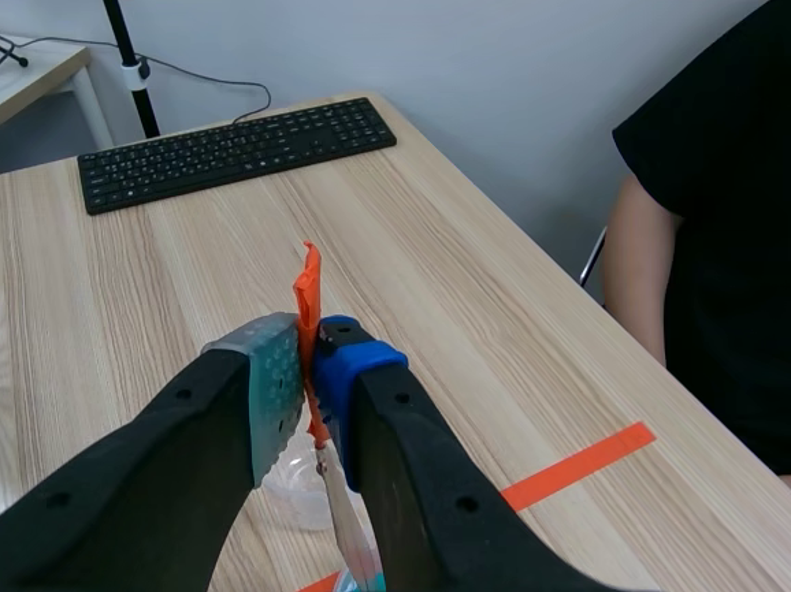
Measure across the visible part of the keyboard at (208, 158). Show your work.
True size ≈ 42.4 cm
Endpoints: (81, 186), (382, 120)
Apparent size = √((382 − 81)² + (186 − 120)²) = 308 px
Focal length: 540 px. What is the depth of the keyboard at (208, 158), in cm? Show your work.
Depth = focal length × true size / apparent size = 540 × 42.4 / 308 = 74.3 cm
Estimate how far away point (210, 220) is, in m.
0.66
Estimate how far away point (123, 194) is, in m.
0.67
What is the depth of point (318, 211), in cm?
67.5
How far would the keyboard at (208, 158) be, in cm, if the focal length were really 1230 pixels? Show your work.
Depth = focal length × true size / apparent size = 1230 × 42.4 / 308 = 169.3 cm
